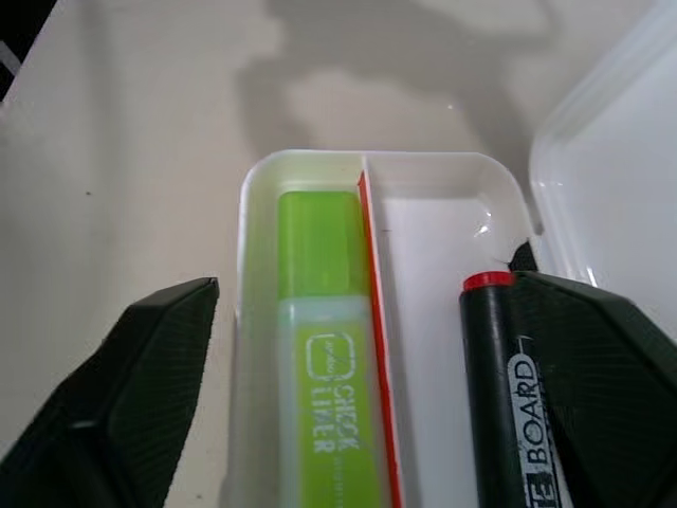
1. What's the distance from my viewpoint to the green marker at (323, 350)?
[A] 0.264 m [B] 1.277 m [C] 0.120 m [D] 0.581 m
[C] 0.120 m
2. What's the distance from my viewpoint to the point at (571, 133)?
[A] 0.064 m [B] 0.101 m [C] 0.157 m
[C] 0.157 m
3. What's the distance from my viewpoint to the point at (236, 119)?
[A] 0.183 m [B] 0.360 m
[A] 0.183 m
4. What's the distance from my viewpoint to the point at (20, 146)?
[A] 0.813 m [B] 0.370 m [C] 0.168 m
[C] 0.168 m
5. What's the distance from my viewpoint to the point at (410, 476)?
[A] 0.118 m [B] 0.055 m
[A] 0.118 m
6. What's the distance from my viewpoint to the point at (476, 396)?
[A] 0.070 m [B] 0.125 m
[B] 0.125 m
